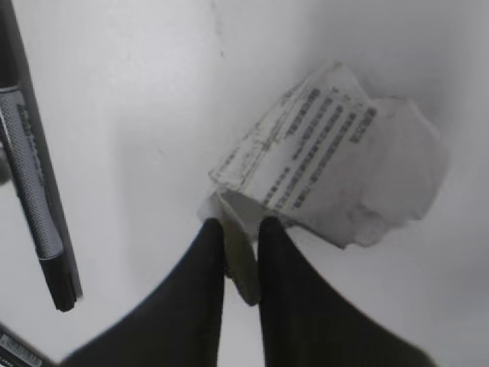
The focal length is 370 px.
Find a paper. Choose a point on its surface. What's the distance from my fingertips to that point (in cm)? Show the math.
Where the fingertips would meet: pixel (242, 247), depth ≈ 12.1 cm
Paper: pixel (329, 164), depth ≈ 10.9 cm
Ahead = object depth − fingertip depth = 10.9 − 12.1 = -1.2 cm
Right of the fingertips ≈ 2.6 cm
Down from the fingertips ≈ -2.7 cm
Straight-line distance = √(ahead² + right² + down²) = √((-1.2)² + 2.6² + (-2.7)²) = 3.9 cm
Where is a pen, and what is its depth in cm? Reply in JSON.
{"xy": [34, 167], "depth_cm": 12.6}
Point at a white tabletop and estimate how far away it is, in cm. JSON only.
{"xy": [130, 92], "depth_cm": 12.0}
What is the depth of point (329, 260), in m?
0.150
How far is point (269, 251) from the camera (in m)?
0.095
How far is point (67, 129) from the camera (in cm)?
12.6
